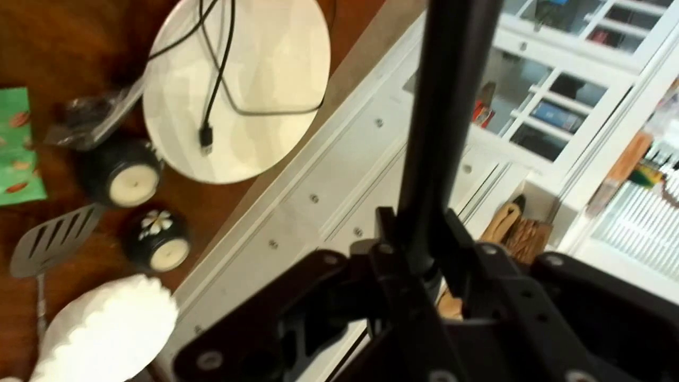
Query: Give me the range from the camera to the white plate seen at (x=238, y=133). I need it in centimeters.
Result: 45
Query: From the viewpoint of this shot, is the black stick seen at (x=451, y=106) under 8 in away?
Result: yes
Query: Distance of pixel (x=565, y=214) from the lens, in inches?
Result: 62
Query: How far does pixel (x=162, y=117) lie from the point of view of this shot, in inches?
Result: 15
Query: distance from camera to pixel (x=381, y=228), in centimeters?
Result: 15
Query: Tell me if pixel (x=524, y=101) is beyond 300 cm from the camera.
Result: no
